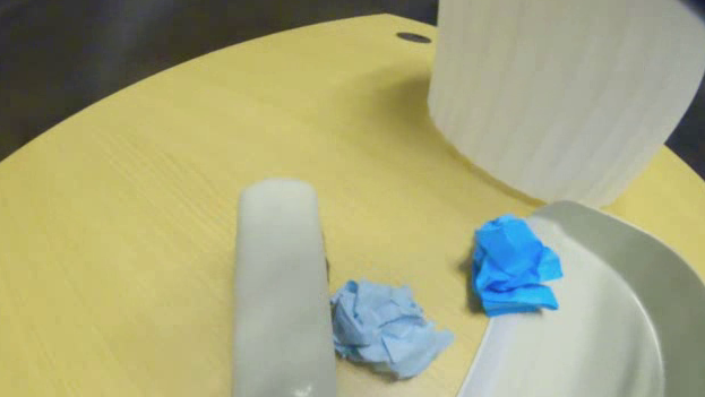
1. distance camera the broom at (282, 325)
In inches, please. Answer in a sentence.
The distance from the camera to the broom at (282, 325) is 4 inches.
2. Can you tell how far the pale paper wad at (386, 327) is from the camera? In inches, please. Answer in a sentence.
From where the picture was taken, the pale paper wad at (386, 327) is about 6 inches away.
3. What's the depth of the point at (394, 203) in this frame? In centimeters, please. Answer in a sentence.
The distance between the lens and the point at (394, 203) is 24 centimeters.
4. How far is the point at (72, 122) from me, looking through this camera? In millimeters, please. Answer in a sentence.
From the lens, the point at (72, 122) is about 290 millimeters away.
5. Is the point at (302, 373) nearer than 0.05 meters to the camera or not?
no
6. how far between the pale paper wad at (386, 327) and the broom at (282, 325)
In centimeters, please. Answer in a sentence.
In the real scene, the pale paper wad at (386, 327) and the broom at (282, 325) are separated by 5 centimeters, point to point.
